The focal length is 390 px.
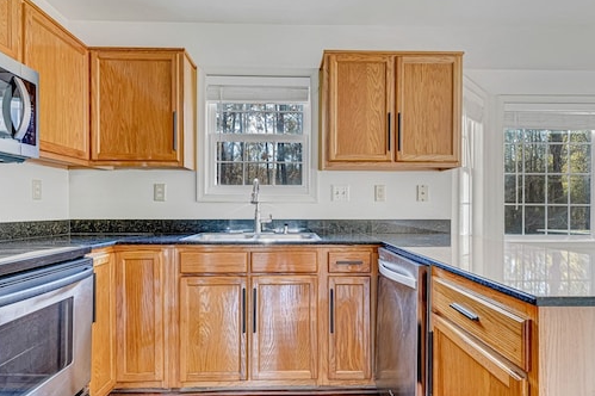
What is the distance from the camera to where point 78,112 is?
2.27 meters

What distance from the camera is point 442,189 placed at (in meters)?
2.80

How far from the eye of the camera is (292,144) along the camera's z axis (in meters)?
2.88

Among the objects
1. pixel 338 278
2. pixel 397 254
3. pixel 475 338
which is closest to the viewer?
pixel 475 338

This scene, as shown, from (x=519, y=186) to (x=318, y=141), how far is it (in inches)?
67.7

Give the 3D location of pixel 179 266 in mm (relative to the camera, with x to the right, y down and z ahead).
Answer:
(-645, 376, 2139)

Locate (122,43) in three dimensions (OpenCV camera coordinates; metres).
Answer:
(-1.23, -1.08, 2.76)

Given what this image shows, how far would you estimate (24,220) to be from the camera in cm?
226

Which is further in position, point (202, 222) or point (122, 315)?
point (202, 222)

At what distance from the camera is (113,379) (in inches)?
82.8

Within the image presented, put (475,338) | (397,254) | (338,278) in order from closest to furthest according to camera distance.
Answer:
1. (475,338)
2. (397,254)
3. (338,278)

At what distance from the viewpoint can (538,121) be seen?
312 centimetres

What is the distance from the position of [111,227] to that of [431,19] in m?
2.63

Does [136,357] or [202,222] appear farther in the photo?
[202,222]

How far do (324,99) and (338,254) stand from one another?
995mm

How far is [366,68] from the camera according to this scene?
8.00 feet

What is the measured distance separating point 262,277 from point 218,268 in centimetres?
25

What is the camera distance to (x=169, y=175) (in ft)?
9.01

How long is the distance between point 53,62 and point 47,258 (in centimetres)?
109

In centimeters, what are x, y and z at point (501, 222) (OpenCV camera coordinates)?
(158, 19, 302)

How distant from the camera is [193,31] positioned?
2.77 metres

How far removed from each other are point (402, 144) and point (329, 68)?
2.15ft
